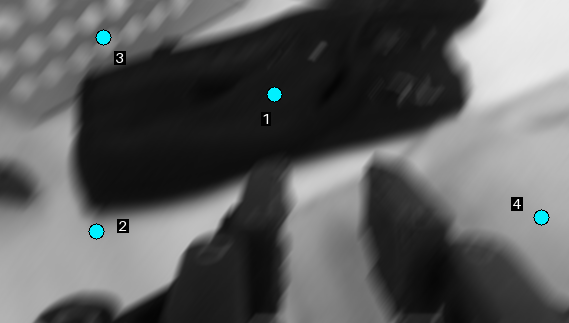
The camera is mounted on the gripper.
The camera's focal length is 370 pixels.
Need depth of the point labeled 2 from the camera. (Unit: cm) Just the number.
16.4
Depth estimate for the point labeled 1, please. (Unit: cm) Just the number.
17.0
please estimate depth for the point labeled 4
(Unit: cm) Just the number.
9.4
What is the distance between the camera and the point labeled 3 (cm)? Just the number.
19.1
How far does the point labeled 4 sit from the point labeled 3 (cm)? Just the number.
20.4
